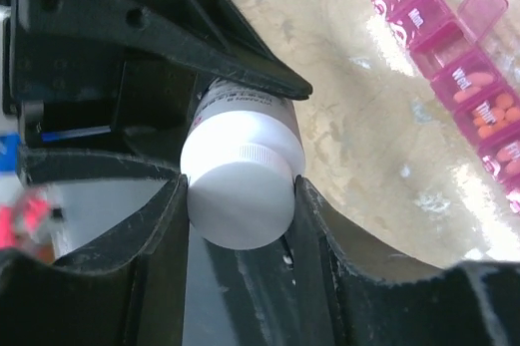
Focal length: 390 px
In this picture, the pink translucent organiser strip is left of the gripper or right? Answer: Right
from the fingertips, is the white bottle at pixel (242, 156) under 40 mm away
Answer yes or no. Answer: Yes
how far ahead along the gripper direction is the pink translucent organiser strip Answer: ~69 mm
